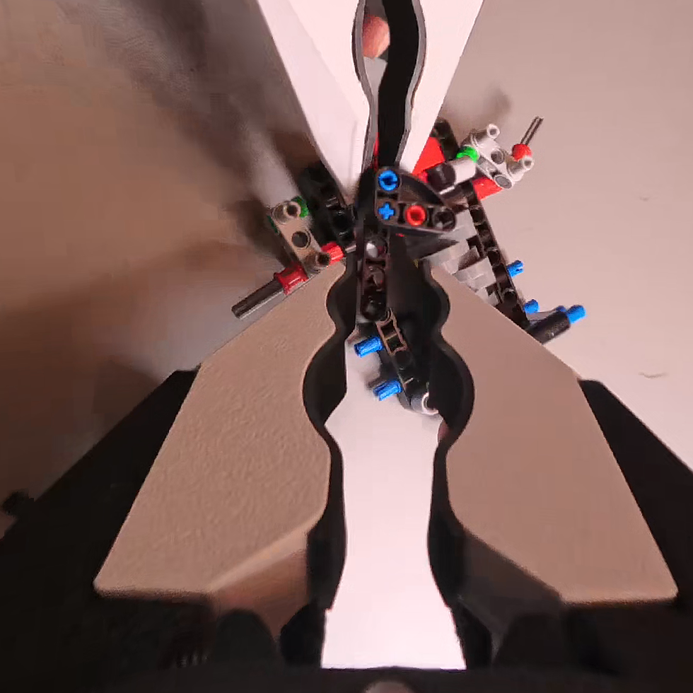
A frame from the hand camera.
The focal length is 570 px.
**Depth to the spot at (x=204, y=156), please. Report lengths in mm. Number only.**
178

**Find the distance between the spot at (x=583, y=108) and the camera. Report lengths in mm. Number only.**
224

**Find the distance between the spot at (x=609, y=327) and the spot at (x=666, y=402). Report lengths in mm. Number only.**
44

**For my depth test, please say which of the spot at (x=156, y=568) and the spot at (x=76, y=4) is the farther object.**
spot at (x=76, y=4)

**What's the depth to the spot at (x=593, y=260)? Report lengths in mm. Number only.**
224

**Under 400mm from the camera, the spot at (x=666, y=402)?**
Yes.

